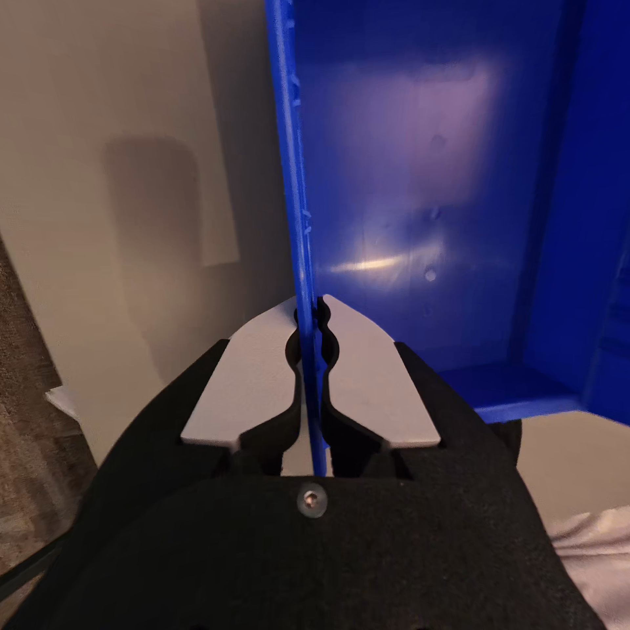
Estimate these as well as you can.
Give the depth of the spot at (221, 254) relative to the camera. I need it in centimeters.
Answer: Depth: 18.6 cm.
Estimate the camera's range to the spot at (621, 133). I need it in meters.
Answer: I'd estimate 0.155 m.
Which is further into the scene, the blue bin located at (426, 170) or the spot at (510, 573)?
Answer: The blue bin located at (426, 170), by depth.
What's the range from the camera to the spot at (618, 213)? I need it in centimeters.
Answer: The camera is 16.0 cm from the spot at (618, 213).
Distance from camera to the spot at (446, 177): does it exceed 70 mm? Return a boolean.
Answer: True
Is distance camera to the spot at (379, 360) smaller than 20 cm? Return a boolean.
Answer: True
